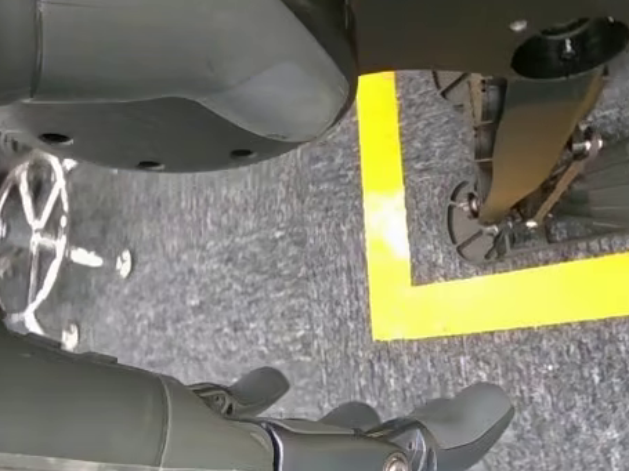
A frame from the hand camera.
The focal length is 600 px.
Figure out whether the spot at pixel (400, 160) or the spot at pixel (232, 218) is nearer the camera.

For the spot at pixel (232, 218) versus the spot at pixel (400, 160), closer to the camera is the spot at pixel (400, 160).

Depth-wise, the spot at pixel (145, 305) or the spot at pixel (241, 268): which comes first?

The spot at pixel (145, 305) and the spot at pixel (241, 268) differ in depth, and the closer of them is the spot at pixel (241, 268).

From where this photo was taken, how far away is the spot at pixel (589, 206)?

From the viewpoint of this photo, the spot at pixel (589, 206) is 72.1 centimeters away.

